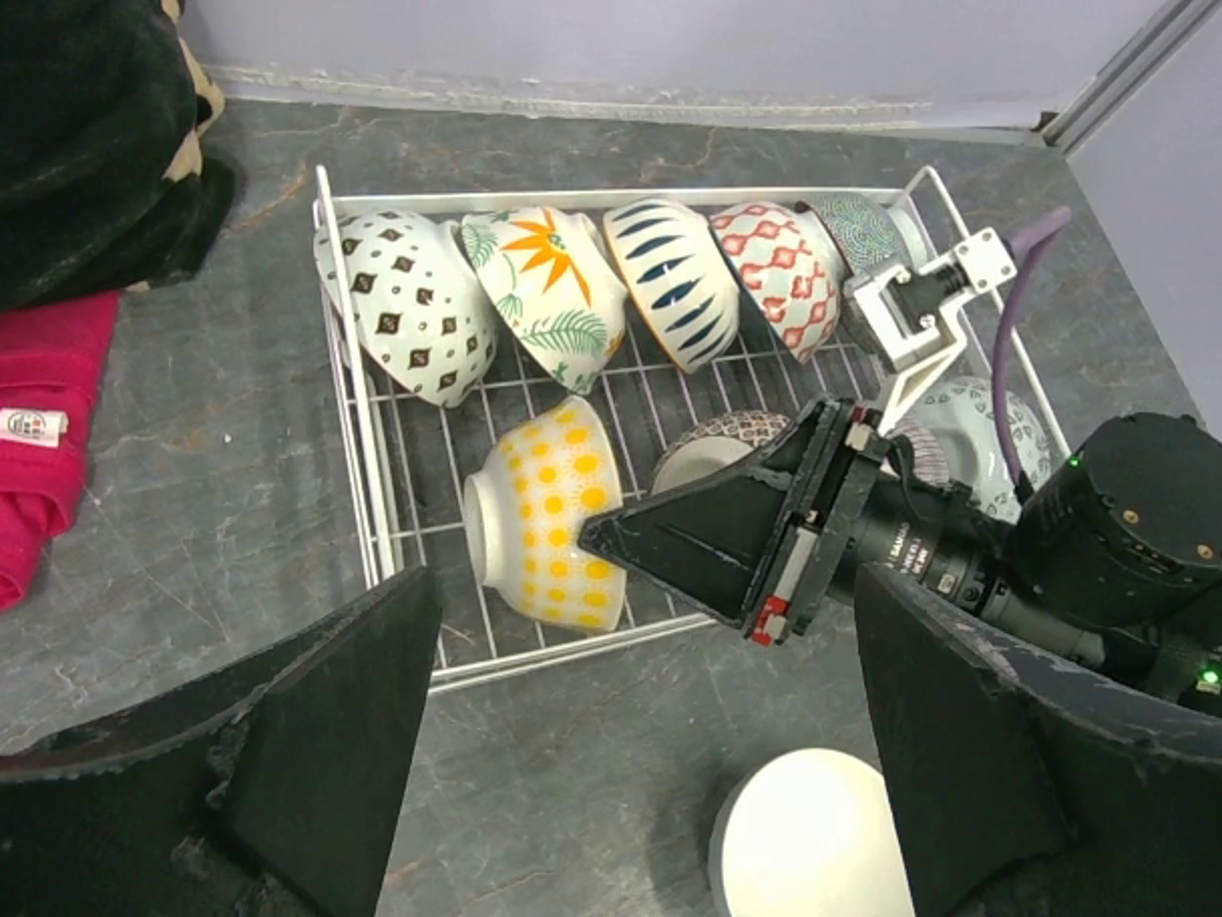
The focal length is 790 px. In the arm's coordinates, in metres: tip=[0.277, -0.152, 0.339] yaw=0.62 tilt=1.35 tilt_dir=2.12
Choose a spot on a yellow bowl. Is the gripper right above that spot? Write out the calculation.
Yellow bowl: pixel (547, 477)
Going straight down, the gripper lands at: (474, 767)
Gap right in the image ≈ 0.008 m
Gap up in the image ≈ 0.107 m
Image right, in the arm's axes = (cos(yaw), sin(yaw)) = (cos(0.62), sin(0.62)) = (0.814, 0.581)
Image up, in the arm's axes = (-sin(yaw), cos(yaw)) = (-0.581, 0.814)
Move = gap right * image right + gap up * image up = 0.008 * (0.814, 0.581) + 0.107 * (-0.581, 0.814) = (-0.056, 0.092) m
Goal = tip + move = (0.277, -0.152) + (-0.056, 0.092) = (0.221, -0.060) m
Distance to move = sqrt((-0.056)^2 + 0.092^2) = 0.108 m
Lined up (within 0.02 m)? 0.108 >= 0.02, so no
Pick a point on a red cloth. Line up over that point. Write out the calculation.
Red cloth: pixel (51, 342)
Going straight down, the gripper lands at: (474, 767)
Gap right in the image ≈ -0.256 m
Gap up in the image ≈ 0.215 m
Image right, in the arm's axes = (cos(yaw), sin(yaw)) = (cos(0.62), sin(0.62)) = (0.814, 0.581)
Image up, in the arm's axes = (-sin(yaw), cos(yaw)) = (-0.581, 0.814)
Move = gap right * image right + gap up * image up = -0.256 * (0.814, 0.581) + 0.215 * (-0.581, 0.814) = (-0.333, 0.026) m
Goal = tip + move = (0.277, -0.152) + (-0.333, 0.026) = (-0.056, -0.126) m
Distance to move = sqrt((-0.333)^2 + 0.026^2) = 0.334 m
Lined up to begin with (within 0.02 m)? 0.334 >= 0.02, so no
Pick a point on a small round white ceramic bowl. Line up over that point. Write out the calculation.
Small round white ceramic bowl: pixel (668, 256)
Going straight down, the gripper lands at: (474, 767)
Gap right in the image ≈ 0.069 m
Gap up in the image ≈ 0.259 m
Image right, in the arm's axes = (cos(yaw), sin(yaw)) = (cos(0.62), sin(0.62)) = (0.814, 0.581)
Image up, in the arm's axes = (-sin(yaw), cos(yaw)) = (-0.581, 0.814)
Move = gap right * image right + gap up * image up = 0.069 * (0.814, 0.581) + 0.259 * (-0.581, 0.814) = (-0.094, 0.251) m
Goal = tip + move = (0.277, -0.152) + (-0.094, 0.251) = (0.183, 0.099) m
Distance to move = sqrt((-0.094)^2 + 0.251^2) = 0.268 m
Lined up to begin with (within 0.02 m)? 0.268 >= 0.02, so no
